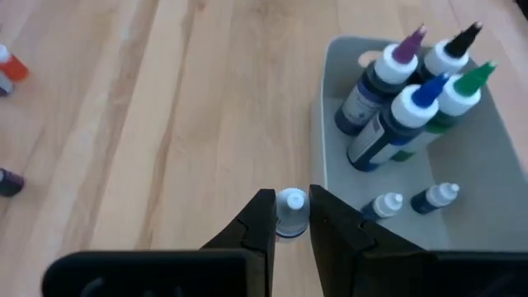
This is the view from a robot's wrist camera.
Judging sizes from this photo as if everything were the same distance away, would you underestimate or overestimate the size of the small bottle seen at 437,196 relative to the white-capped bottle seen at 292,197?
Answer: Underestimate.
To look directly at the white cap seen at 413,115, should a person sharing the camera's viewpoint turn right or left?
Answer: Right.
If the small bottle seen at 437,196 were pushed a little toward the right edge of the frame, would it get farther from the centre?
Answer: Yes.
If an editor dragged the two together until they overlapped, respecting occlusion by depth, which of the white cap seen at 413,115 or the white-capped bottle seen at 292,197 would stay fully visible?
Answer: The white-capped bottle.
In the picture, if the small bottle seen at 437,196 slid a little to the right, would the sideways gap between the small bottle seen at 437,196 and the white-capped bottle seen at 292,197 widen?
Answer: Yes.
Rotate the picture 90 degrees clockwise: which edge, top or bottom, is the blue-tipped bottle seen at 394,126 now closer to?
Answer: Bottom.
